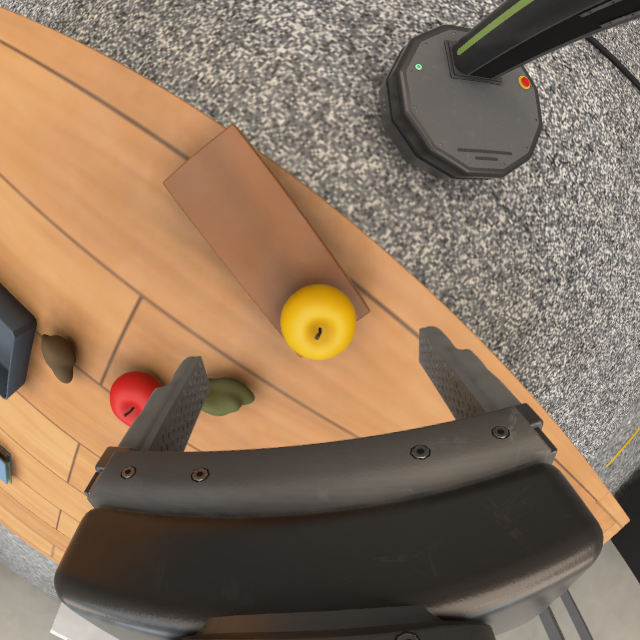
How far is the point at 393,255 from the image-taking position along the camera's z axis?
1.152 metres

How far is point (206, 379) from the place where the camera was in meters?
0.159

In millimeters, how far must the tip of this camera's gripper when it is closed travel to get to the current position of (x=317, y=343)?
62

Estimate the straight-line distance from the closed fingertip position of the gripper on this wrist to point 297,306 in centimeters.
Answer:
6.0

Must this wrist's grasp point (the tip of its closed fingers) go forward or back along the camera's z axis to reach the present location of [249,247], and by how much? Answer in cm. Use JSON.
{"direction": "forward", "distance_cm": 7.1}

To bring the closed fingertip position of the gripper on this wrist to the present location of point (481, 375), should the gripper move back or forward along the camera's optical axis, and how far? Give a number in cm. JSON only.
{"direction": "back", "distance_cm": 5.2}

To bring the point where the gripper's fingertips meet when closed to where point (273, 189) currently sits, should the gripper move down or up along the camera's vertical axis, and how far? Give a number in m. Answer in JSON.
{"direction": "up", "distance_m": 0.113}

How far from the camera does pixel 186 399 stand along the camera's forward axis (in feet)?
0.433

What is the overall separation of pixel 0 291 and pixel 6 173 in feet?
0.443

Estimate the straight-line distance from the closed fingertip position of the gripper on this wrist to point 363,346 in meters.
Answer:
0.151

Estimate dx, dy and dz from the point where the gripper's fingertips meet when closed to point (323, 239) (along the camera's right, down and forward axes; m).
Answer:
(0.007, -0.088, 0.106)

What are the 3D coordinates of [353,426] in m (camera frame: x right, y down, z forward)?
(0.036, 0.116, 0.341)

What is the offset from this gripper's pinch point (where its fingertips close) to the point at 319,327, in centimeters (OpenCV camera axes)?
(0.4, -1.5, 6.1)

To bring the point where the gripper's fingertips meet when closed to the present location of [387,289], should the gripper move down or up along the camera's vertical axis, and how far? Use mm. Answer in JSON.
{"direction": "up", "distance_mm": 47}

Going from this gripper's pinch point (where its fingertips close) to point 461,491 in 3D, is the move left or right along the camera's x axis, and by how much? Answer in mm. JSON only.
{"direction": "right", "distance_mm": 32}

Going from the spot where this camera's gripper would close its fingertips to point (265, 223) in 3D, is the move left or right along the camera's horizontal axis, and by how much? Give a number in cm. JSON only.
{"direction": "left", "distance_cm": 3.5}

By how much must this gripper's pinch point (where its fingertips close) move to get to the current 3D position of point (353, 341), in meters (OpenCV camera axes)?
(0.036, 0.000, 0.141)

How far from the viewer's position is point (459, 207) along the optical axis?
1.094m

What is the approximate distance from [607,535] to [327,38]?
2.017 m

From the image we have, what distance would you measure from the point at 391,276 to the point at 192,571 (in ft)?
0.882
